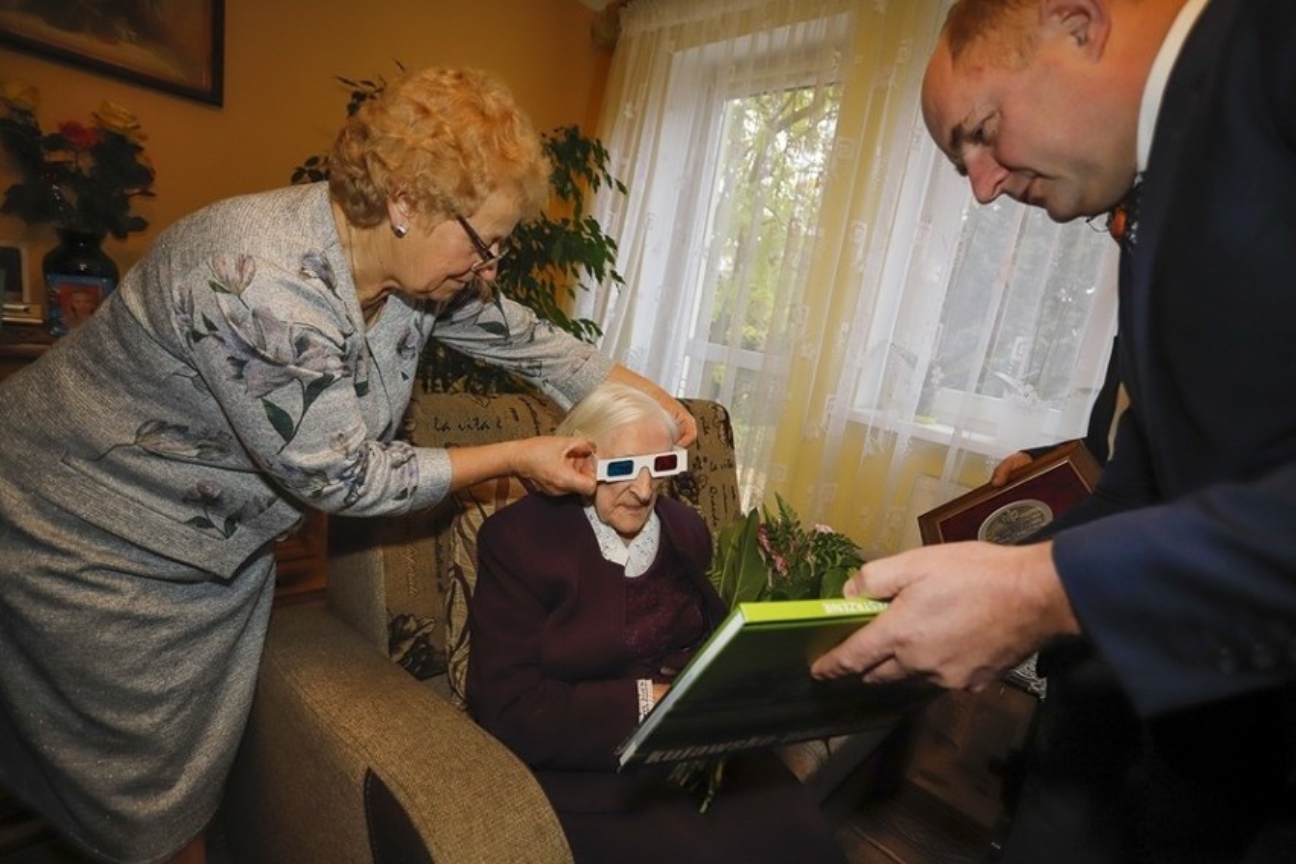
The surface at (26,501) is less than 200 cm from camera, true? True or false?
=> true
Tell me: the blue vase or the bouquet of flowers near (768,577), which is nearer the camera?
=> the bouquet of flowers
Could you estimate how far the surface at (1240,123) is from the camera (cm)?
=> roughly 57.1 cm
Where along the depth axis is the floral patterned cardigan, counting from the camera (cm)?
=> roughly 82.0 cm
Tell me how far into the scene the 3d glasses sits, measured from the camera. Use cm.
=> roughly 110.1 cm
Tell me which of the green houseplant and the surface at (813,578) sits nearer to the lens.
=> the surface at (813,578)
Using depth, how far is the bouquet of flowers near (768,577) from the floral patterned cardigan near (262,385) (cm)?
=> roughly 79.7 cm
Give me the range from the camera to the surface at (114,507). Use cm.
=> roughly 89.5 cm
